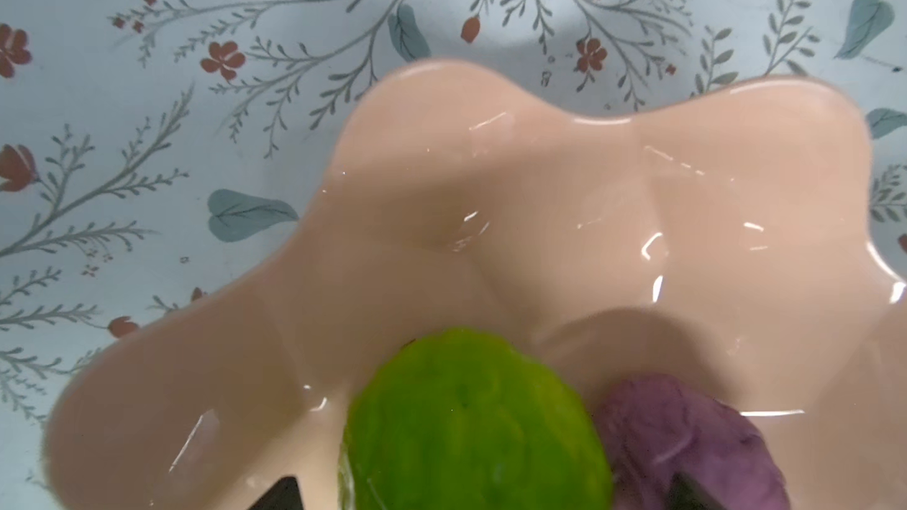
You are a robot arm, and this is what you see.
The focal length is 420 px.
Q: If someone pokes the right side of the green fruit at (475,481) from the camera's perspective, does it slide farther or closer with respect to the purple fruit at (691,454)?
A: farther
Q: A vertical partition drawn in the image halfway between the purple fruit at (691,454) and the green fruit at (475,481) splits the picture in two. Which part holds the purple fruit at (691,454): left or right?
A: right
